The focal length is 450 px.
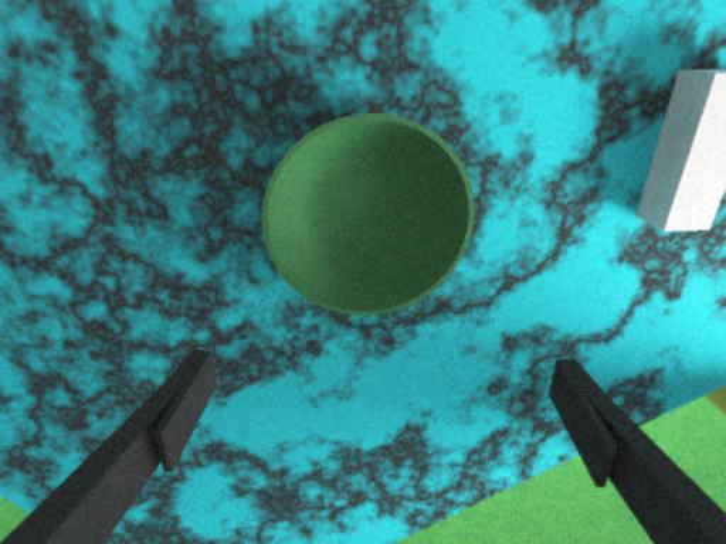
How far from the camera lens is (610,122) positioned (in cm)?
26.7

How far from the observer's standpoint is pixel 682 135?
256 millimetres

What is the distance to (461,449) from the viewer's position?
0.379 m

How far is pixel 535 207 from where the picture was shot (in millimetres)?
286

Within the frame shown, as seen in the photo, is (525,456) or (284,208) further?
(525,456)

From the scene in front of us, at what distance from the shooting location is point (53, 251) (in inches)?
10.54

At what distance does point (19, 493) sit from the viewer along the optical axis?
1.152 ft

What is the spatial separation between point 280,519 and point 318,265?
255 mm

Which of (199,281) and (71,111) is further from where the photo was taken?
(199,281)

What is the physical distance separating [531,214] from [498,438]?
197 millimetres

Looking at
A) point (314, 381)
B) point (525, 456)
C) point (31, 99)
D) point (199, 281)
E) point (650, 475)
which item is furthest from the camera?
point (525, 456)

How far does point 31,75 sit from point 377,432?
0.318 metres

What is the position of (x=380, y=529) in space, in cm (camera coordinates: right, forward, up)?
(1.6, 41.6, -23.7)

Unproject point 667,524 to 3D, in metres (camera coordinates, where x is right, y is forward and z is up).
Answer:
(0.065, 0.097, -0.054)

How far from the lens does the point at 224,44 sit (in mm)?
229

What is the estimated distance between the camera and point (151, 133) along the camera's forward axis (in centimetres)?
24.4

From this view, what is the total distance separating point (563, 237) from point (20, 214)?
32.9 centimetres
